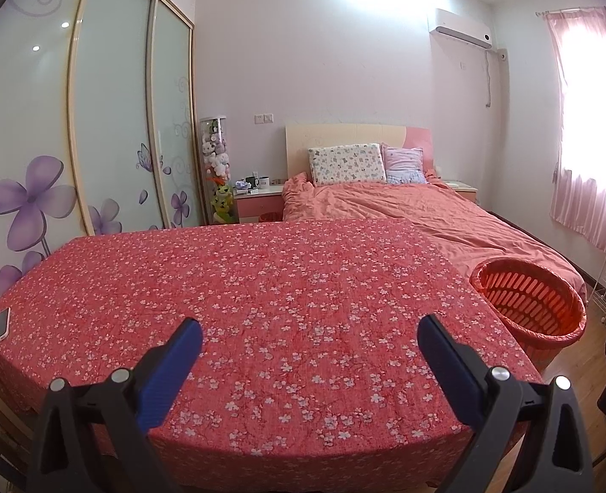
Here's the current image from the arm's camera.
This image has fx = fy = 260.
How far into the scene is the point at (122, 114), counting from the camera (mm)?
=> The point at (122, 114) sits about 1108 mm away.
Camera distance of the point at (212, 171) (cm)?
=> About 225.0 cm from the camera.
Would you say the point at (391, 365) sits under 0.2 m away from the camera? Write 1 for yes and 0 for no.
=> 0
